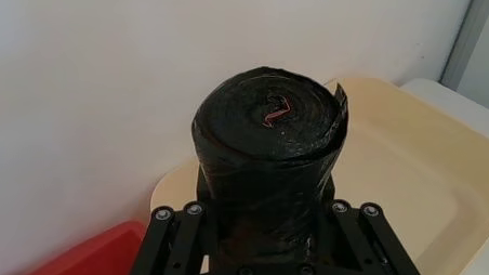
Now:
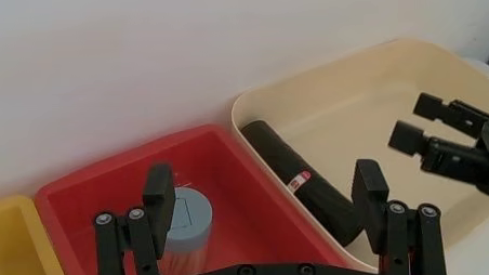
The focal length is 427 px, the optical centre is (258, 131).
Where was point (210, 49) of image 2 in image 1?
[109, 144]
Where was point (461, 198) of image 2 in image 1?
[424, 252]
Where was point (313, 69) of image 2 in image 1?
hidden
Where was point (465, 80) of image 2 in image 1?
[413, 115]
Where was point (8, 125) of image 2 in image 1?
out of view
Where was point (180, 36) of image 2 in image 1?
[64, 141]
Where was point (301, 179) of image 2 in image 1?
hidden
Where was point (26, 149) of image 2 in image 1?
out of view
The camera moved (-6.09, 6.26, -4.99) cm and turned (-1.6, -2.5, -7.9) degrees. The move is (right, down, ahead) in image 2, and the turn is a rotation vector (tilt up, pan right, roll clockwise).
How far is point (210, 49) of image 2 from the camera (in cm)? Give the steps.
Match in image 1: (109, 144)
Lens distortion: small
With the camera's turn undone = (109, 144) rotated by (1.6, 2.5, 7.9) degrees = (130, 113)
Shift in x = 130 − 210 = -80 px
Pixels from centre = 130 − 258 = -128 px
Depth = (focal length × move right − pixels from centre × move ahead) / shift = (427 × (-6.09) − (-128) × (-4.99)) / (-80) = (-2600.43 − 638.72) / (-80) = -3239.15 / (-80) = 40.5 cm
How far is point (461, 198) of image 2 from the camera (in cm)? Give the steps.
Match in image 1: (424, 252)
Lens distortion: small
With the camera's turn undone = (424, 252) rotated by (1.6, 2.5, 7.9) degrees = (427, 264)
Shift in y = 264 − 198 = 66 px
Pixels from centre = 264 − 131 = 133 px
Depth = (focal length × move down − pixels from centre × move ahead) / shift = (427 × 6.26 − 133 × (-4.99)) / 66 = (2673.02 − (-663.67)) / 66 = 3336.69 / 66 = 50.6 cm
